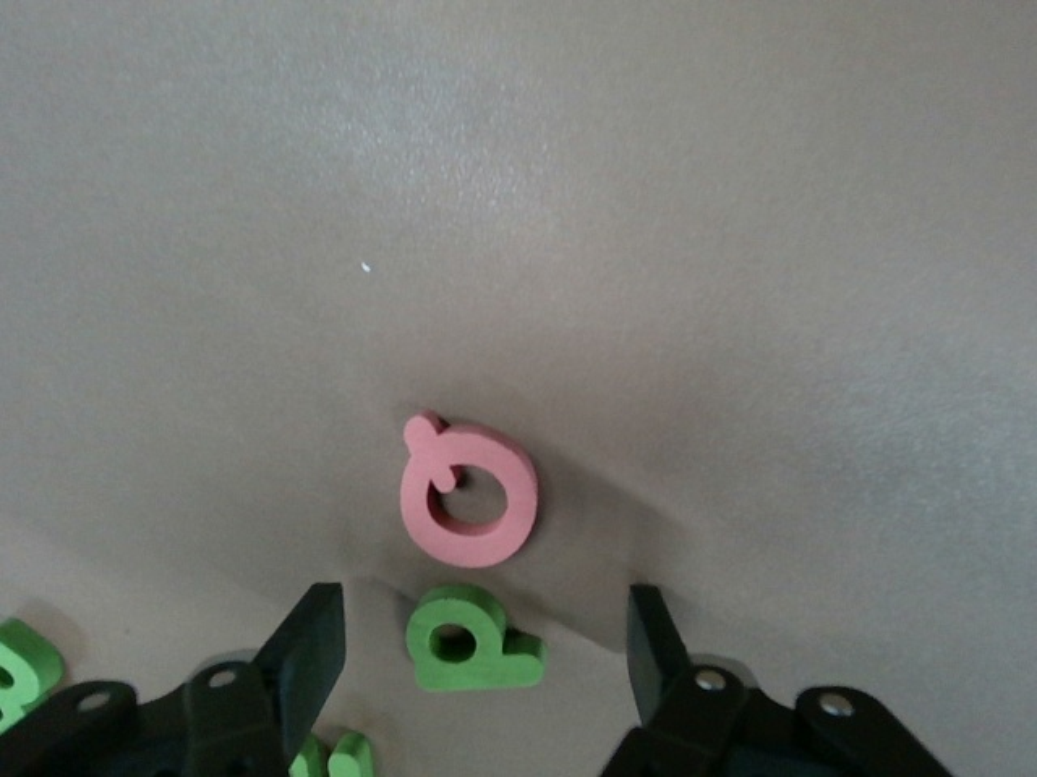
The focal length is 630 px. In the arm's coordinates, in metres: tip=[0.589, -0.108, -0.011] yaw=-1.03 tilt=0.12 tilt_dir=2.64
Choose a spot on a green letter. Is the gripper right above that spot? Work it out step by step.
Green letter: pixel (470, 640)
Where the gripper would land: (484, 632)
Error right in the image ≈ -0.003 m
Error up in the image ≈ 0.001 m
Image right, in the arm's axes = (cos(yaw), sin(yaw)) = (cos(-1.03), sin(-1.03)) = (0.515, -0.857)
Image up, in the arm's axes = (-sin(yaw), cos(yaw)) = (0.857, 0.515)
Move = error right * image right + error up * image up = -0.003 * (0.515, -0.857) + 0.001 * (0.857, 0.515) = (-0.001, 0.003) m
New position = tip + move = (0.589, -0.108) + (-0.001, 0.003) = (0.588, -0.105) m
Distance to move = sqrt((-0.001)^2 + 0.003^2) = 0.003 m
Lined up (within 0.02 m)? 0.003 < 0.02, so yes
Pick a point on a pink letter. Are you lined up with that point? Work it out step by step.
Pink letter: pixel (470, 494)
Where the gripper would land: (484, 632)
Error right in the image ≈ 0.000 m
Error up in the image ≈ 0.040 m
Image right, in the arm's axes = (cos(yaw), sin(yaw)) = (cos(-1.03), sin(-1.03)) = (0.515, -0.857)
Image up, in the arm's axes = (-sin(yaw), cos(yaw)) = (0.857, 0.515)
Move = error right * image right + error up * image up = 0.000 * (0.515, -0.857) + 0.040 * (0.857, 0.515) = (0.034, 0.021) m
New position = tip + move = (0.589, -0.108) + (0.034, 0.021) = (0.623, -0.087) m
Distance to move = sqrt(0.034^2 + 0.021^2) = 0.040 m
Lined up (within 0.02 m)? 0.040 >= 0.02, so no
